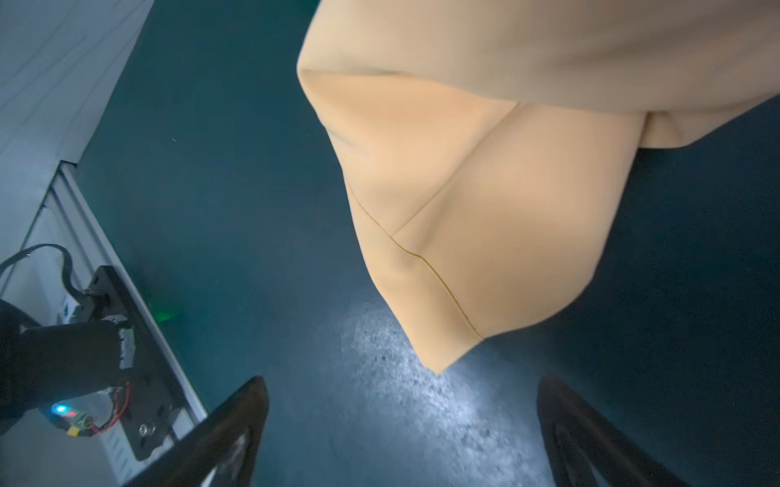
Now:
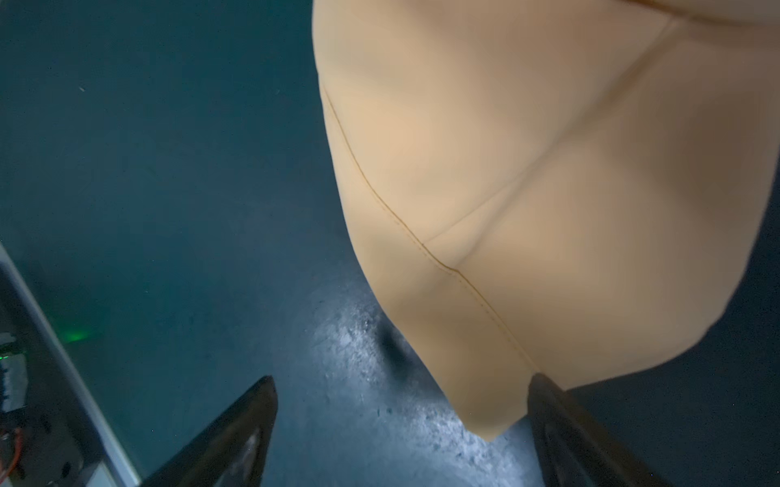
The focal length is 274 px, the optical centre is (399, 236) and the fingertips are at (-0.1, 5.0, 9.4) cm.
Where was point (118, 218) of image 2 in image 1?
[198, 233]
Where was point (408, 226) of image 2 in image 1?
[379, 224]
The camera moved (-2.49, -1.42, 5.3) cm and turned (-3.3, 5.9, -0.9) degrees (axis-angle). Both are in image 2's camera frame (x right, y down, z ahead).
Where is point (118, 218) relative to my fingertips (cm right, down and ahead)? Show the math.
Match in image 1: (198, 233)
Lens distortion: small
Without the rotation = (198, 233) rotated by (3.3, -5.9, 0.9) degrees = (150, 213)
Disparity in x = 150 - 118 = 32 px
Pixels from centre = 150 - 399 = -249 px
Depth = (focal length * move right - pixels from centre * move ahead) / disparity = (274 * (-2.49) - (-249) * 5.3) / 32 = (-682.26 - (-1319.7)) / 32 = 637.44 / 32 = 19.9 cm
Right of the camera = (x - centre x) * depth / focal length = (118 - 399) * 19.9 / 274 = -20.4 cm
Down from the camera = (y - centre y) * depth / focal length = (218 - 236) * 19.9 / 274 = -1.3 cm
Offset = (right, down, depth) - fingertips = (-20.4, -1.3, 19.9) - (-0.1, 5.0, 9.4) = (-20.3, -6.3, 10.5) cm
Between the fingers? no
